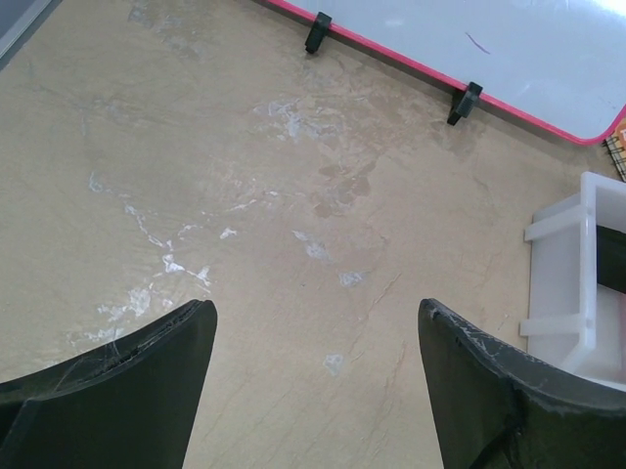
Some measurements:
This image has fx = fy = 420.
Input: how about pixel (67, 222), is it farther than 70 centimeters from the camera
Yes or no?
Output: no
Input: How far away from the viewer does pixel (409, 175) sit, in centimeters? Digits only.
Output: 39
Input: What is the Euclidean distance between pixel (16, 390) and pixel (174, 372), in centimeters? Digits only.
Output: 4
Input: Please determine how far apart pixel (265, 328) and pixel (409, 175) are. (Unit: centimeters) Digits only.
Output: 19
Input: Estimate how far from the lens pixel (16, 390) is. (Unit: centimeters) Digits only.
Output: 7
